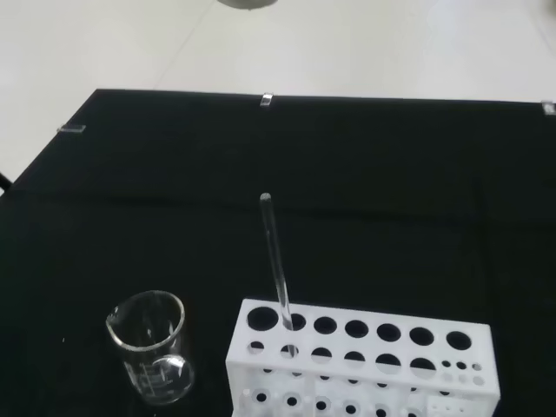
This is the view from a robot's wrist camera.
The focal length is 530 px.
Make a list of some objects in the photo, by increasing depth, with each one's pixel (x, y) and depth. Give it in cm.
glass stirring rod: [266, 204]; 37.9 cm
white test tube rack: [336, 362]; 45.4 cm
glass beaker: [148, 328]; 52.4 cm

